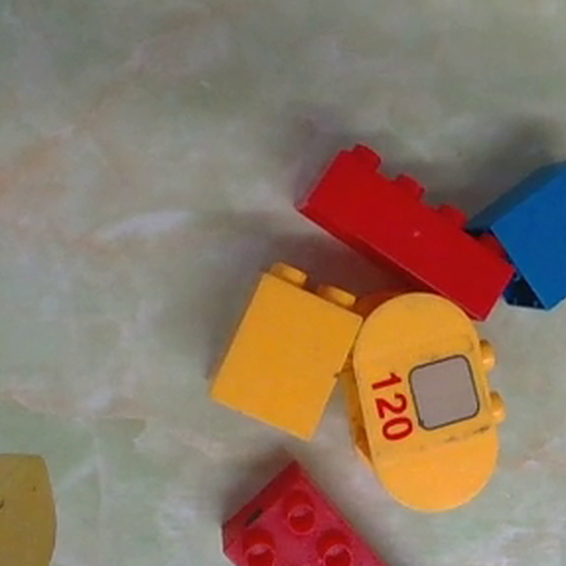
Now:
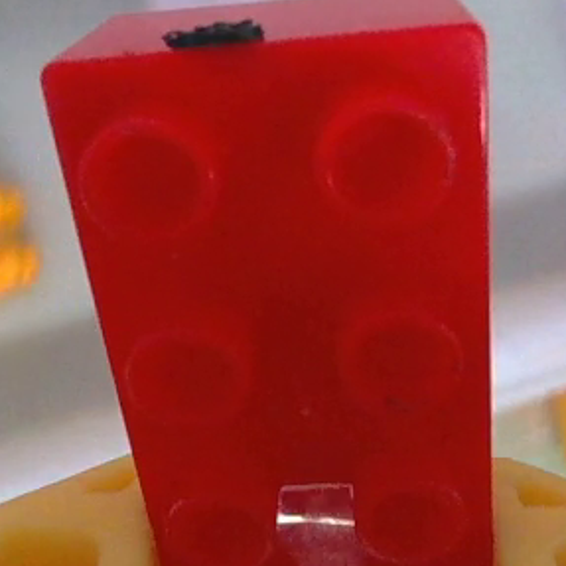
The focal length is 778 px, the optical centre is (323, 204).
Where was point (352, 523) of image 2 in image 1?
moved
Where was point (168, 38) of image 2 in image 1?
moved
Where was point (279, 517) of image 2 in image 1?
moved
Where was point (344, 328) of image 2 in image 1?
out of view
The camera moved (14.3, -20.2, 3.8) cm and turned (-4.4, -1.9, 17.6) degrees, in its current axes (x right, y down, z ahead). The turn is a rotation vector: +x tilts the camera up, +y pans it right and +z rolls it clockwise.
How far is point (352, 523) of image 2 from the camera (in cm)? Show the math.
In image 1: it moved, so can't triangulate
Depth ≈ 6.7 cm
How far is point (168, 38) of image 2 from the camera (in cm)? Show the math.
In image 1: it moved, so can't triangulate
Depth ≈ 5.3 cm
